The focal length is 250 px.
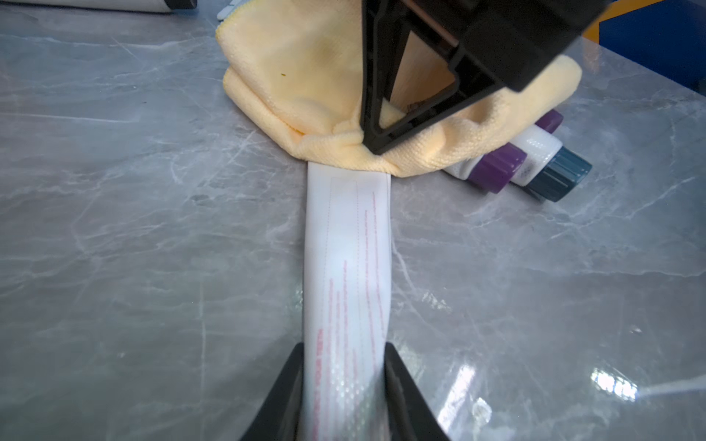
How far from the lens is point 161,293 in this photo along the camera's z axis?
0.335 feet

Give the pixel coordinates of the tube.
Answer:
(348, 248)

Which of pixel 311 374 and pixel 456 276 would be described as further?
pixel 456 276

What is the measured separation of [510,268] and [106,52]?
29.1 cm

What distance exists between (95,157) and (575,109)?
37.1cm

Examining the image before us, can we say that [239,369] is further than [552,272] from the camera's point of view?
No

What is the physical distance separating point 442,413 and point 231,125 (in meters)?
0.177

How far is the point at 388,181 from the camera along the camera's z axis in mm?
147

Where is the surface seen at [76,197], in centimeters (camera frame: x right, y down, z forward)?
(-12.7, -0.8, 11.6)

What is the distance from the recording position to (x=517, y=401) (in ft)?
0.340

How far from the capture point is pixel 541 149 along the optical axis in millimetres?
147

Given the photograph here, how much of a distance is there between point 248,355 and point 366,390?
0.154 feet

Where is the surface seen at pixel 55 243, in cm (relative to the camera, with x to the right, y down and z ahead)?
(-12.4, 1.1, 10.5)

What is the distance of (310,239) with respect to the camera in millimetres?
121

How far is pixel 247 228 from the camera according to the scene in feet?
0.402

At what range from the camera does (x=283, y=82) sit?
0.147 m

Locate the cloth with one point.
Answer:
[305, 76]

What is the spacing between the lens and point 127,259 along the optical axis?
107 millimetres

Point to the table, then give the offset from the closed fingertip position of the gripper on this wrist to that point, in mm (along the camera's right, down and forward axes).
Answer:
[134, 229], offset (-97, -45, 18)
